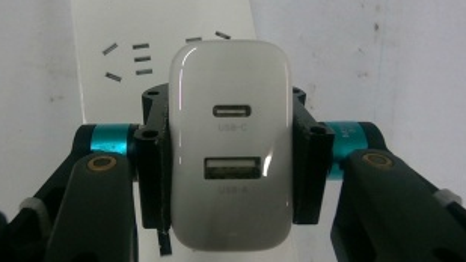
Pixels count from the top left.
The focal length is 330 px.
* **estimated width of the white charger (cm):** 3.4
